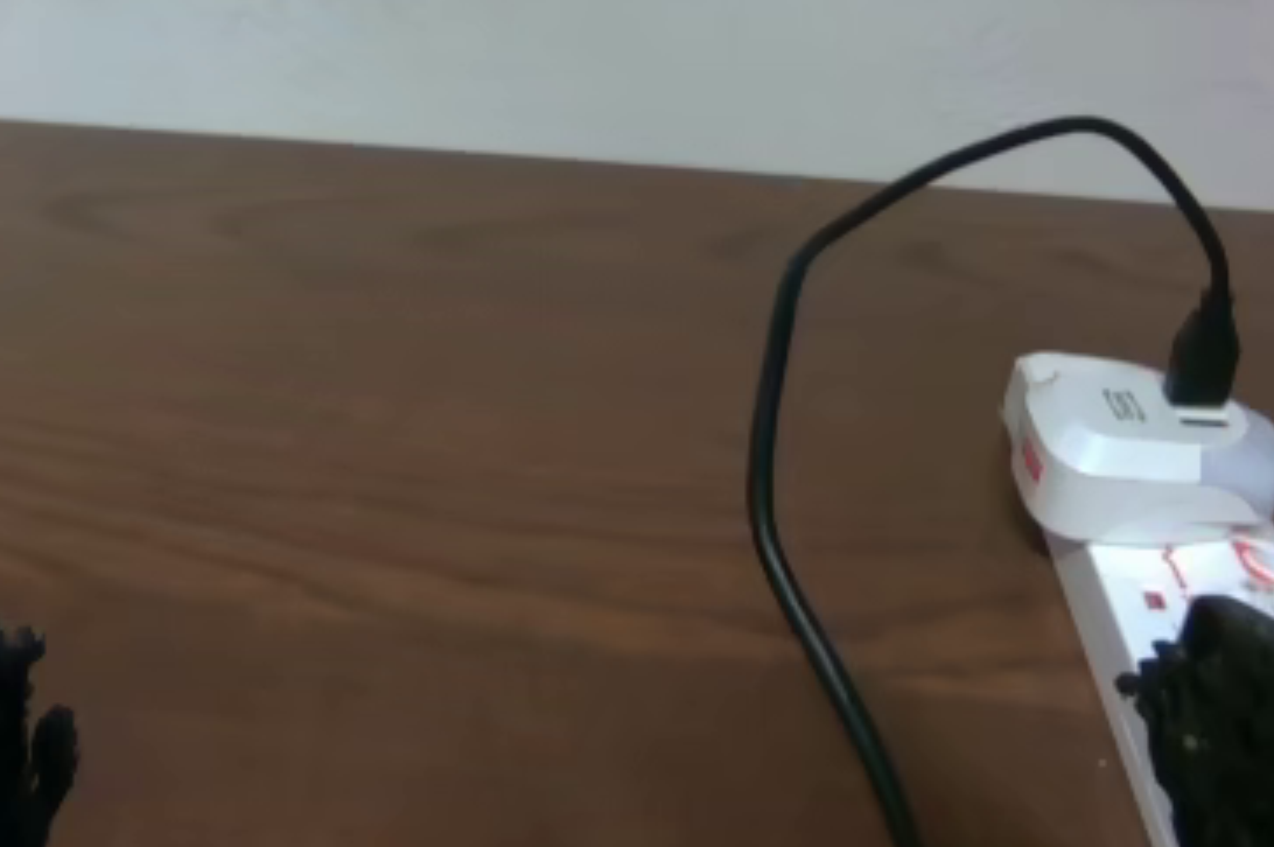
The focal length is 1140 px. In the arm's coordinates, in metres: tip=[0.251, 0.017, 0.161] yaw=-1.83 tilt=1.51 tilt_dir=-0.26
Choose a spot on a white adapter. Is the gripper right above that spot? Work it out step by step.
White adapter: pixel (1149, 481)
Spot straight below the gripper: below the image
Offset right in the image ≈ 0.165 m
Offset up in the image ≈ 0.197 m
Image right, in the arm's axes = (cos(yaw), sin(yaw)) = (cos(-1.83), sin(-1.83)) = (-0.256, -0.967)
Image up, in the arm's axes = (-sin(yaw), cos(yaw)) = (0.967, -0.256)
Move = offset right × image right + offset up × image up = 0.165 × (-0.256, -0.967) + 0.197 × (0.967, -0.256) = (0.148, -0.210) m
New position = tip + move = (0.251, 0.017) + (0.148, -0.210) = (0.399, -0.193) m
Distance to move = √(0.148² + (-0.210)²) = 0.257 m
Lined up (within 0.02 m)? 0.257 ≥ 0.02, so no
